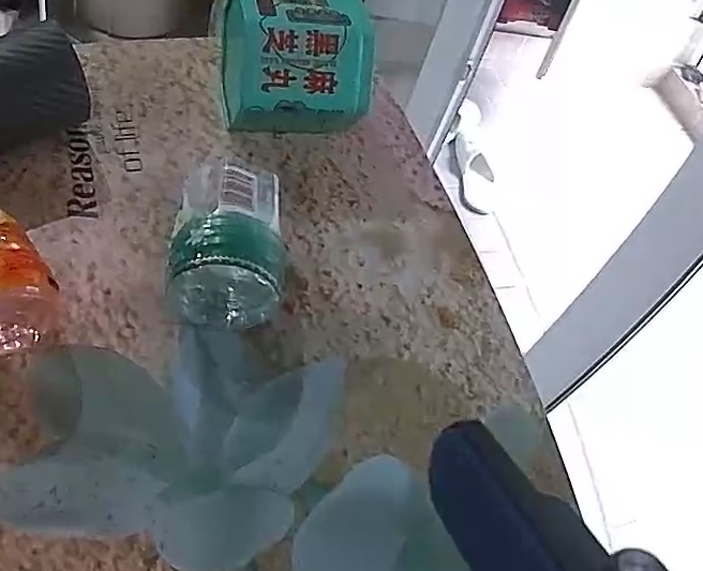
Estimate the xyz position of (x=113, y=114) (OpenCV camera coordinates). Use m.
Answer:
(-0.169, -0.124, 0.440)

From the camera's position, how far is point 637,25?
80.52 inches

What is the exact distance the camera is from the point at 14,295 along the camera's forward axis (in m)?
0.278

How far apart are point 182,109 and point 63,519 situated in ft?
1.000

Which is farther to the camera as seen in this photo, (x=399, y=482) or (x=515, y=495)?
(x=399, y=482)

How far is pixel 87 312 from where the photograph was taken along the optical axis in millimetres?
350

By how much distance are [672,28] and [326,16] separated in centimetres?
222.5

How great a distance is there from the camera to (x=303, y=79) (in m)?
0.411

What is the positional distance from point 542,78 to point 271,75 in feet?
5.873

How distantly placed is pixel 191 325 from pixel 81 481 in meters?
0.110

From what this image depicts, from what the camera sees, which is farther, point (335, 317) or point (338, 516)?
point (335, 317)

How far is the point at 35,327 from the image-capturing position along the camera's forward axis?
309 mm

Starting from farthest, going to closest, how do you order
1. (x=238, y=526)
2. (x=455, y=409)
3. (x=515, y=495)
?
(x=455, y=409) → (x=238, y=526) → (x=515, y=495)

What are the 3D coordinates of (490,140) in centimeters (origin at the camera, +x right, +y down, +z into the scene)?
(40.2, -39.0, 179.5)

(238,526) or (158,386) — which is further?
(158,386)

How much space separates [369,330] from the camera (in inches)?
15.72

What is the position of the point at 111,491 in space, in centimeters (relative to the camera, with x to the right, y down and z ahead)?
(-11.3, 10.4, 30.0)

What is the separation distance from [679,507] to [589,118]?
4.196 ft

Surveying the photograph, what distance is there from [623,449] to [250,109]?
3.880ft

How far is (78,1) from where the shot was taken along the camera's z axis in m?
1.534

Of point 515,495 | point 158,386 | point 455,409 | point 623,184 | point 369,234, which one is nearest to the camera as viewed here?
point 515,495

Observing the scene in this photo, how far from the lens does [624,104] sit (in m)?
2.172

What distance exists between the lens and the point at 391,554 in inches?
12.84
